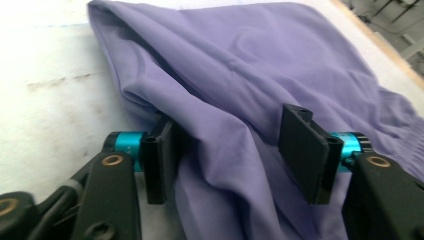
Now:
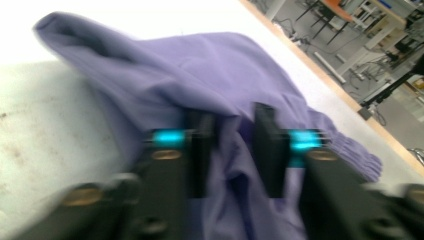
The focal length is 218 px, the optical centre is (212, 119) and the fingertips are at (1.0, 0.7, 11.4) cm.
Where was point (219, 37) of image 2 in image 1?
[280, 7]
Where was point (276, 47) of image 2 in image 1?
[340, 20]
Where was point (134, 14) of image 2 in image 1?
out of view
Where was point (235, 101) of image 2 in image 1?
[295, 75]
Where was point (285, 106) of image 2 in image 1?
[352, 85]
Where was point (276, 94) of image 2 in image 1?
[342, 71]
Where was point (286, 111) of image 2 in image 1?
[354, 89]
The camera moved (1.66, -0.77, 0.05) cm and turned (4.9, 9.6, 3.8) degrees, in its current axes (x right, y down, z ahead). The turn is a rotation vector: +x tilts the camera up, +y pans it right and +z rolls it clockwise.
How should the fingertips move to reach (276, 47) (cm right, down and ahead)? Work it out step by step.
In image 1: (340, 20)
Lens distortion: small, but the shift is too small to rely on once the turn is undone
Depth ≈ 32.9 cm
Right of the camera ≈ 9.8 cm
Down from the camera ≈ -11.0 cm
From the fingertips = (right, down, depth) - fingertips = (9.8, -11.0, 32.9) - (1.0, 0.7, 11.4) = (8.8, -11.7, 21.5) cm
Would the fingertips close on that exact spot? no
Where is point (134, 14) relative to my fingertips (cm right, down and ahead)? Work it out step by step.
In image 1: out of view, so can't triangulate
Depth ≈ 20.7 cm
Right of the camera = (x - centre x) * depth / focal length = (134 - 212) * 20.7 / 218 = -7.4 cm
Down from the camera = (y - centre y) * depth / focal length = (14 - 119) * 20.7 / 218 = -10.0 cm
From the fingertips = (right, down, depth) - fingertips = (-7.4, -10.0, 20.7) - (1.0, 0.7, 11.4) = (-8.4, -10.7, 9.3) cm
Would the fingertips close on that exact spot? no
